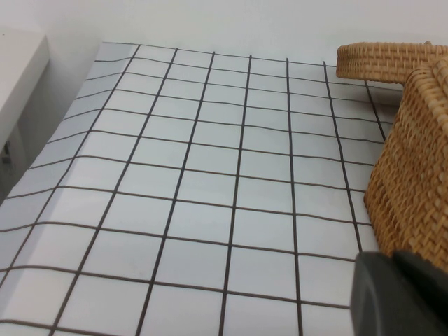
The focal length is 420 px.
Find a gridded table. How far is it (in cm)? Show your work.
Position in the image: (211, 182)
Edge pixels: (17, 185), (365, 210)
Size in pixels = √((365 − 17)² + (210 − 185)²) = 349 px
Actual size ≈ 34.3 cm
Depth = focal length × actual size ÷ size in pixels = 420 × 34.3 ÷ 349 = 41.3 cm
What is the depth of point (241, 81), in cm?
59.6
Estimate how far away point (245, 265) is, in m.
0.35
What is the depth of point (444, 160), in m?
0.29
